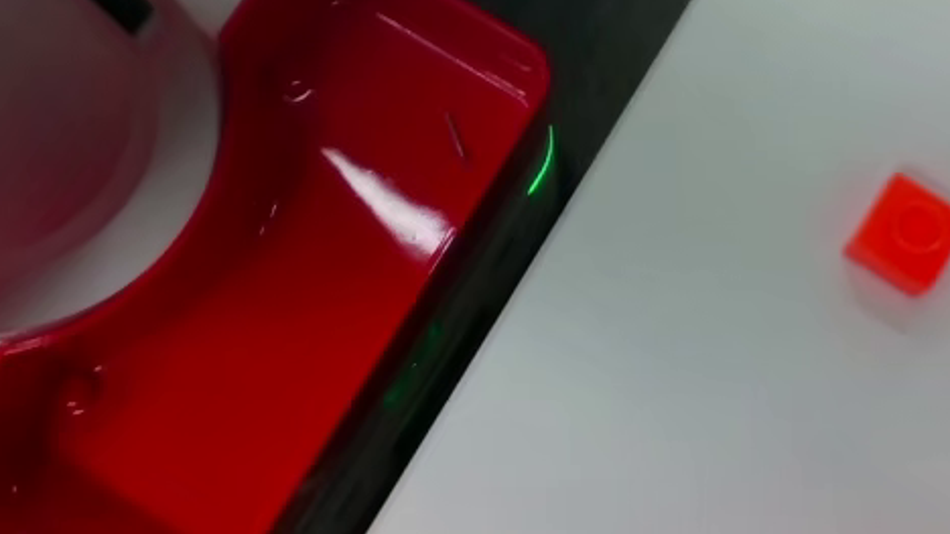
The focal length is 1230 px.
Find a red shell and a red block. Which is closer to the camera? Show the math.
Red shell: pixel (268, 297), depth ≈ 73.5 cm
Red block: pixel (910, 236), depth ≈ 21.2 cm
Compare the depths: 21.2 < 73.5
Answer: red block
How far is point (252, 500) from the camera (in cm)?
71.6
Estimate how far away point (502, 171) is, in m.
0.660
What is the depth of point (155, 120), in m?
0.608
